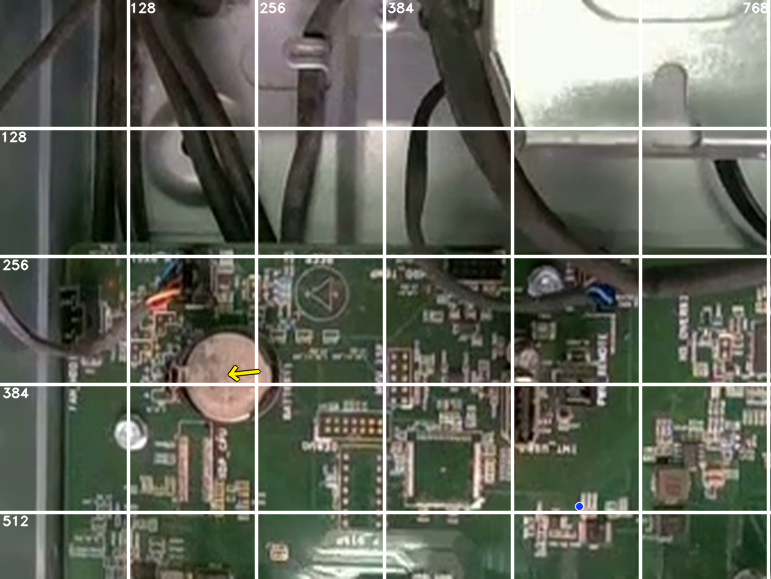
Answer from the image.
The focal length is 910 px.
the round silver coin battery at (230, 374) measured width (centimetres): 2
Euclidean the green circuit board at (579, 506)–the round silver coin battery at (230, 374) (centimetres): 8
